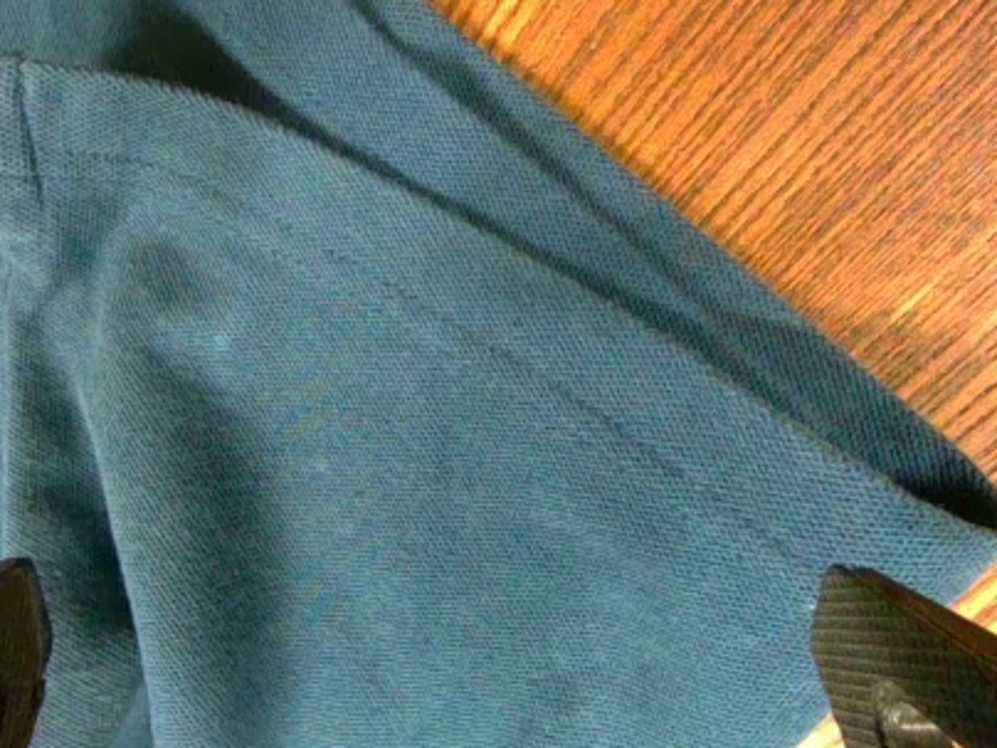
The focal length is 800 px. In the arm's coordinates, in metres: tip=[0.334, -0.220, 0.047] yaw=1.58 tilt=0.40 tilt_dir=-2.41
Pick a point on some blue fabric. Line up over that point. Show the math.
Blue fabric: pixel (442, 467)
Where the gripper would land: (532, 457)
Offset right in the image ≈ -0.017 m
Offset up in the image ≈ -0.004 m
Image right, in the arm's axes = (cos(yaw), sin(yaw)) = (cos(1.58), sin(1.58)) = (-0.009, 1.000)
Image up, in the arm's axes = (-sin(yaw), cos(yaw)) = (-1.000, -0.009)
Move = offset right * image right + offset up * image up = -0.017 * (-0.009, 1.000) + (-0.004) * (-1.000, -0.009) = (0.004, -0.017) m
Goal = tip + move = (0.334, -0.220) + (0.004, -0.017) = (0.338, -0.237) m
Distance to move = sqrt(0.004^2 + (-0.017)^2) = 0.017 m
Already lined up (within 0.02 m)? 0.017 < 0.02, so yes
